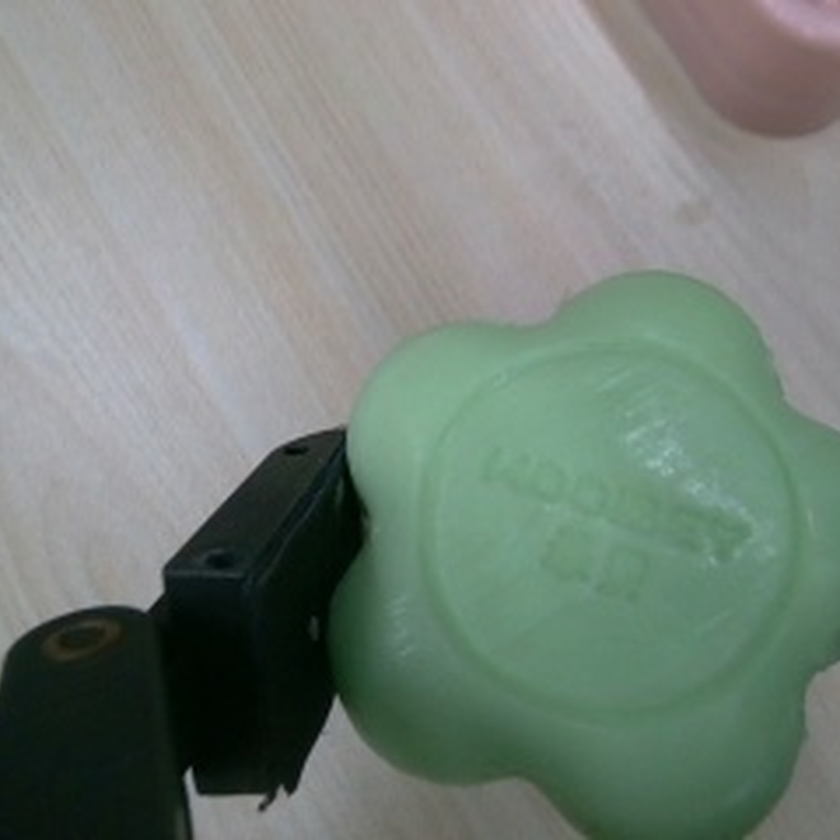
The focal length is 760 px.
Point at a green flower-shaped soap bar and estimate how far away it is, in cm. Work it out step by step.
Location: (631, 554)
Endpoints: (527, 778), (698, 285)
Apparent size = √((698 - 527)² + (778 - 285)²) = 522 px
Actual size ≈ 5.1 cm
Distance from the camera = focal length · actual size / apparent size = 760 · 5.1 / 522 = 7.4 cm
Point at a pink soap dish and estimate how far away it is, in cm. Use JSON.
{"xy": [785, 61], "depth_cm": 14.6}
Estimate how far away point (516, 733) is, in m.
0.071
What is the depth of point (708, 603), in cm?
7.0
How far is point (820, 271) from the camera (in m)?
0.168
